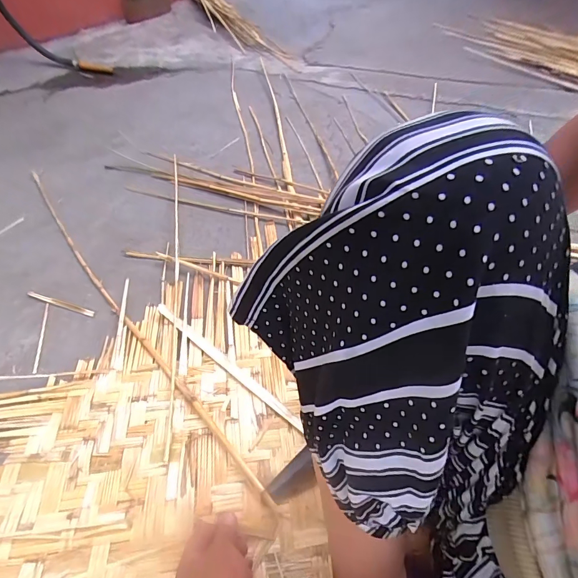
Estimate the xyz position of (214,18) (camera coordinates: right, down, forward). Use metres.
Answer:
(-0.336, -1.214, 1.682)

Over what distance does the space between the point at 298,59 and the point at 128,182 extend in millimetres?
1128

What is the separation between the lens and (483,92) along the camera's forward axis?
1.26m

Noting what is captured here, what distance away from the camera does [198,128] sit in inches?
44.24

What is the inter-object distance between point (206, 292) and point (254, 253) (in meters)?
0.14

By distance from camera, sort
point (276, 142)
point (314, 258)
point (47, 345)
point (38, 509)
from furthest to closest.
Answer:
point (276, 142), point (47, 345), point (38, 509), point (314, 258)

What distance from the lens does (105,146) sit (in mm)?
1011

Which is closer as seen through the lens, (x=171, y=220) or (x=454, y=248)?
(x=454, y=248)

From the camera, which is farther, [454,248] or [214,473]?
[214,473]

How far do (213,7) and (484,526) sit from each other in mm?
2058

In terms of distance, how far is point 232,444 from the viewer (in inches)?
20.44

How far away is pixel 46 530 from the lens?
447 millimetres

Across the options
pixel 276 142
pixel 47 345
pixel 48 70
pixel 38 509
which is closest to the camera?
pixel 38 509

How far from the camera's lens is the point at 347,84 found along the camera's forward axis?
4.732 ft

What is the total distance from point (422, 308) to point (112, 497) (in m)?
0.49

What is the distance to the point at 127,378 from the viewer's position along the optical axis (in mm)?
589

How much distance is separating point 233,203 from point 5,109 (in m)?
1.02

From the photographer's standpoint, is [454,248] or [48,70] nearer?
[454,248]

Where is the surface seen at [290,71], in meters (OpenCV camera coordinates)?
(0.005, -0.890, 1.541)

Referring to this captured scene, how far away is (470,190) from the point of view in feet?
0.48

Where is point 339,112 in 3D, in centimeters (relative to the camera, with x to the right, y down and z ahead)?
(16.3, -57.6, 123.4)

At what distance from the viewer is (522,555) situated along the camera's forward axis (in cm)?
26.9

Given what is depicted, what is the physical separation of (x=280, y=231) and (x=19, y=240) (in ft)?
1.92
